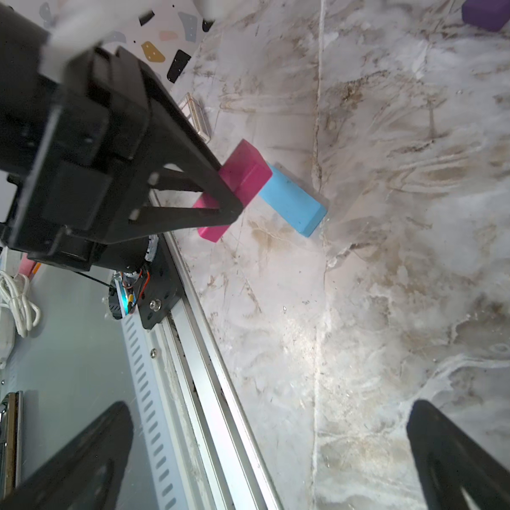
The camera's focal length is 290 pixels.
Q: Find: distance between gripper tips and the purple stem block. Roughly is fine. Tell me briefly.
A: It's 27 centimeters.
